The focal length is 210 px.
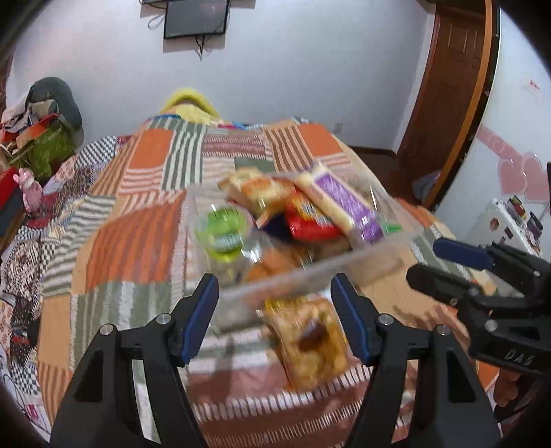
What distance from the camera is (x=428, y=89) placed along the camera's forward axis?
4.467ft

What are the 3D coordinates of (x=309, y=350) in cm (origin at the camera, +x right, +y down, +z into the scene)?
(2.5, 9.6, 13.8)

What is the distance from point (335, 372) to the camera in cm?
13.7

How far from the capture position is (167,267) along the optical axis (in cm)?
24.2

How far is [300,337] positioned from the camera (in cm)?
13.8

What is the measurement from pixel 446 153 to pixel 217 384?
7.118 ft

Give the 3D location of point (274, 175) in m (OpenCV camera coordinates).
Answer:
(-0.002, -0.062, 0.275)

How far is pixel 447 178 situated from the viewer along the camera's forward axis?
980 millimetres

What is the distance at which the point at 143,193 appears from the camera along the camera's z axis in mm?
435

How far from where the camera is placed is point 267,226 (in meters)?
0.200

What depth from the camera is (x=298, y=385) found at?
5.19 inches

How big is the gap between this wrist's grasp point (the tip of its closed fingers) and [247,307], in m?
0.057

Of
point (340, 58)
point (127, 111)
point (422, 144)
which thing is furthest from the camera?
point (422, 144)

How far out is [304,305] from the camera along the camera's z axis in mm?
152

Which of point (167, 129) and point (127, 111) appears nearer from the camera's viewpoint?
point (167, 129)

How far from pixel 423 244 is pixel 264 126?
2.154 feet

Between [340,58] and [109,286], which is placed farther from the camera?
[340,58]

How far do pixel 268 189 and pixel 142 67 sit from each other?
4.939 feet

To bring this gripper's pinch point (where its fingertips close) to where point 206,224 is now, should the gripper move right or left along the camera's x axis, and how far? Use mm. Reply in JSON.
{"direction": "left", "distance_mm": 64}

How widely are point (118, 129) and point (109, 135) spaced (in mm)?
91

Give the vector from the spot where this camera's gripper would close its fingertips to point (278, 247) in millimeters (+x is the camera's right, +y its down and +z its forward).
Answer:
(2, -12, 64)

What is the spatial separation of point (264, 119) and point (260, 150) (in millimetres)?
1101

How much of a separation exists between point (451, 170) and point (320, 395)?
1.390 m

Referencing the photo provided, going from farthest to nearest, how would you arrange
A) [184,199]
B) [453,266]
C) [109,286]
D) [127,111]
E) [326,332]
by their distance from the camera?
[127,111] > [184,199] > [453,266] > [109,286] > [326,332]

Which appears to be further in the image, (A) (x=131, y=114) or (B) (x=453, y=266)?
(A) (x=131, y=114)

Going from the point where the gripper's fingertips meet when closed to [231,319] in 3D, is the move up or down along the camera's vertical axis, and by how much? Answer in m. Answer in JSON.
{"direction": "down", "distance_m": 0.055}

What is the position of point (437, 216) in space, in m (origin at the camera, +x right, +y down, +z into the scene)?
(1.095, -0.042, 1.133)
